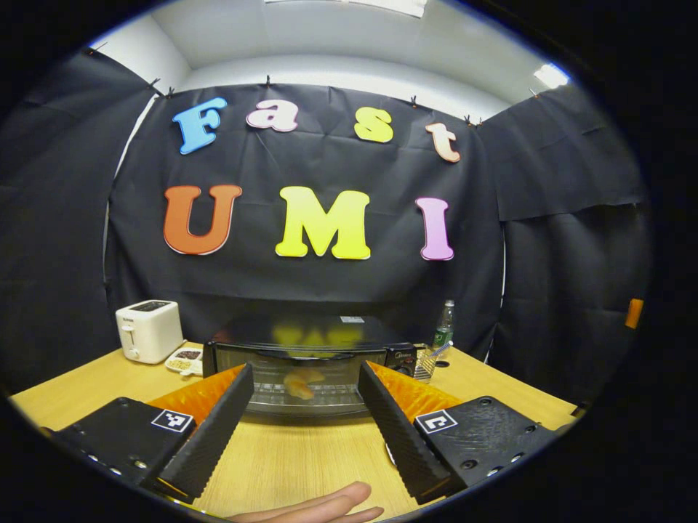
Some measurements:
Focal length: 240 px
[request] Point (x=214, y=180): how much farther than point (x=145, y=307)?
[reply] approx. 28.1 centimeters
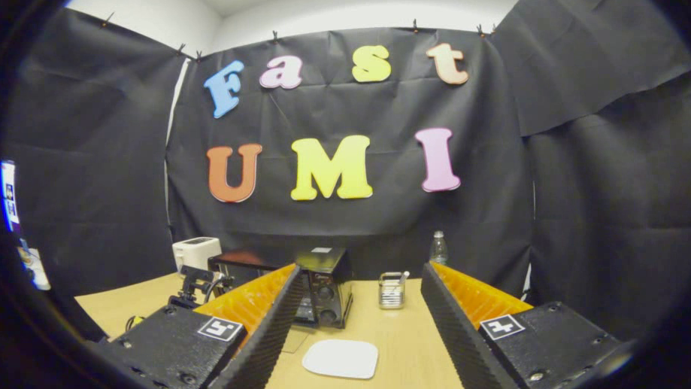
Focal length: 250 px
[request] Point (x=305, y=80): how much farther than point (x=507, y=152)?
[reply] approx. 19.9 centimeters
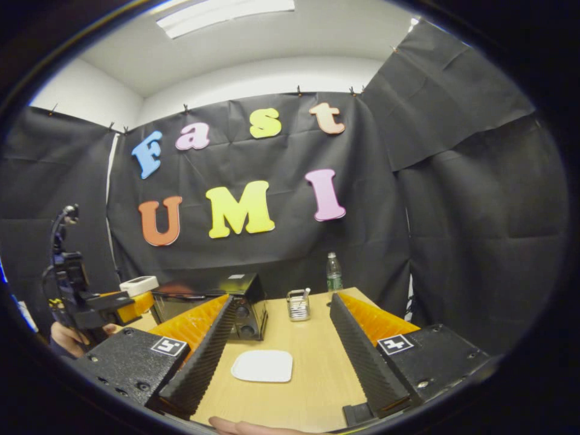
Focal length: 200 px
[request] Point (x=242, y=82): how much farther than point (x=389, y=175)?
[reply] approx. 19.4 centimeters
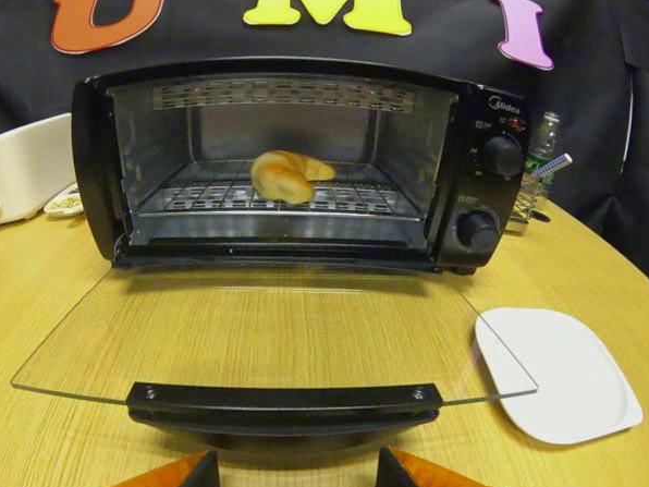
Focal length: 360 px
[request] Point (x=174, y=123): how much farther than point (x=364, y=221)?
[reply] approx. 5.4 centimeters
